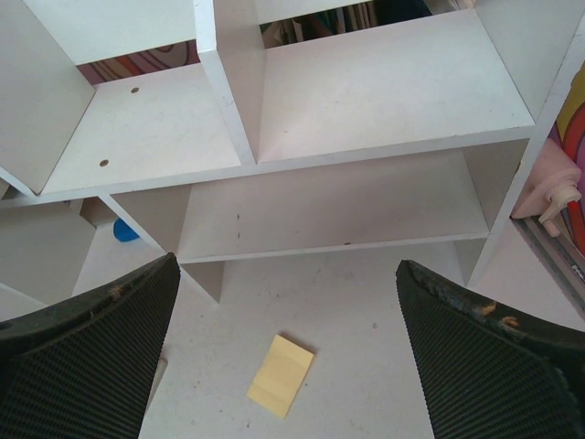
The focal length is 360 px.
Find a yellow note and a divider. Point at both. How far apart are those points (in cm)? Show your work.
Yellow note: at (279, 379), depth ≈ 40.9 cm
Divider: at (230, 46), depth ≈ 21.5 cm
Difference across the image ≈ 28.3 cm
Depth difference = 40.9 − 21.5 = 19.4 cm
Straight-line distance = √(difference across the image² + depth difference²) = √(28.3² + 19.4²) = 34.3 cm
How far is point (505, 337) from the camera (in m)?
0.076
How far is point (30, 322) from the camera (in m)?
0.077
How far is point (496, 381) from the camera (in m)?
0.078
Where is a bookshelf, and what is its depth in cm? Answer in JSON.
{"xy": [397, 134], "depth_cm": 24.4}
